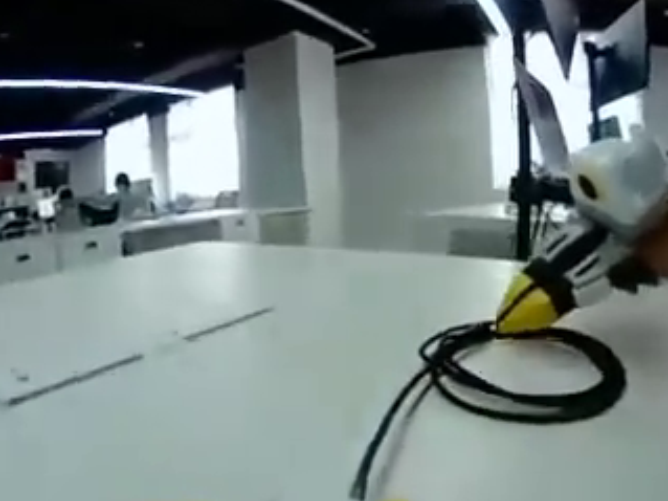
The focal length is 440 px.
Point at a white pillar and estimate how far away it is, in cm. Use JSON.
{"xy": [290, 101], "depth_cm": 419.7}
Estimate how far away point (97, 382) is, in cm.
31.1
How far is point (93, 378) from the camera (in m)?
0.318
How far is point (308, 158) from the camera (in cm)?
430.5
